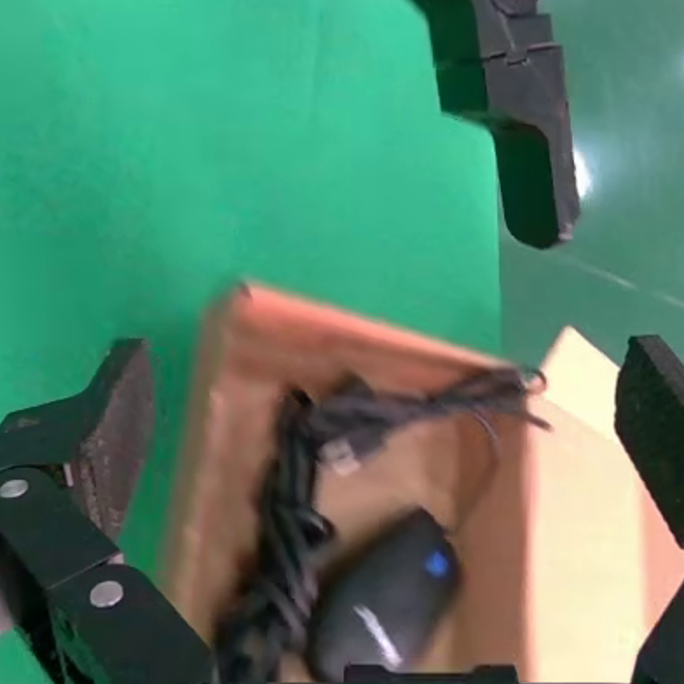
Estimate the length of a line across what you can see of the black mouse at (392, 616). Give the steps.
Real size ~ 6.3 cm
Opposite edges: (343, 567), (427, 651)
Size in pixels = sqrt((427 - 343)**2 + (651 - 567)**2) = 119 px
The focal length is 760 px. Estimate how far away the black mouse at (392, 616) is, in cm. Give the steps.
Depth = focal length * real size / size in pixels = 760 * 6.3 / 119 = 40.2 cm
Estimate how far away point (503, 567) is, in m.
0.41
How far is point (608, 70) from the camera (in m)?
2.01
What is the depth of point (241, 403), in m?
0.39
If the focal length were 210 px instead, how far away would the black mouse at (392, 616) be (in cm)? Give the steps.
Depth = focal length * real size / size in pixels = 210 * 6.3 / 119 = 11.1 cm
